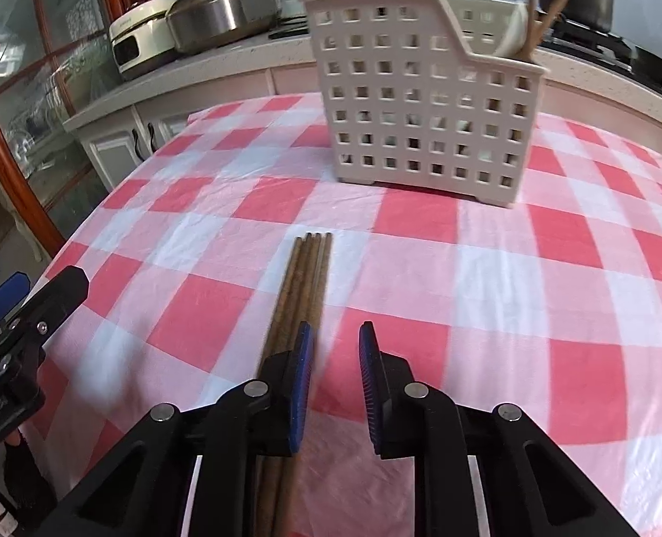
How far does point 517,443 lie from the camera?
54 millimetres

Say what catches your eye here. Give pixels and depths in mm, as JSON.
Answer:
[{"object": "white basket", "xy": [426, 100], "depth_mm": 161}, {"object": "checked tabletop", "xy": [579, 277], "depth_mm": 147}]

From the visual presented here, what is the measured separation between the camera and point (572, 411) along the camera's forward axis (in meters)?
0.100

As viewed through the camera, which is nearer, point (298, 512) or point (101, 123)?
point (298, 512)

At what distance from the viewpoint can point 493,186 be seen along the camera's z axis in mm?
187

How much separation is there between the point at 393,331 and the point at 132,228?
0.844 feet

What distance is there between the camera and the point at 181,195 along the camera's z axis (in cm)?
27.0

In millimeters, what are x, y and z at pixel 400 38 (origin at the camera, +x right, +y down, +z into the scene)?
(40, -132, 135)

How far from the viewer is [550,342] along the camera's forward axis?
0.127 meters

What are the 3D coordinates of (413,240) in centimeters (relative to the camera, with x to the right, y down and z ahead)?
(5.2, -1.8, 18.8)

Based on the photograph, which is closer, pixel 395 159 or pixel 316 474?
pixel 316 474

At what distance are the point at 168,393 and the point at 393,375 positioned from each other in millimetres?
125

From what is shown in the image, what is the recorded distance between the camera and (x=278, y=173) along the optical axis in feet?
0.867

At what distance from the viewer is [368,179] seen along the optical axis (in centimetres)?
22.7

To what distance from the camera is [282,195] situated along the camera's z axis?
24.0 centimetres

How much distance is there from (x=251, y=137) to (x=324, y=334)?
0.920 ft

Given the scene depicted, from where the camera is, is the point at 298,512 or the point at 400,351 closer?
the point at 298,512

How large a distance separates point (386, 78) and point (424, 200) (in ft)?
0.303
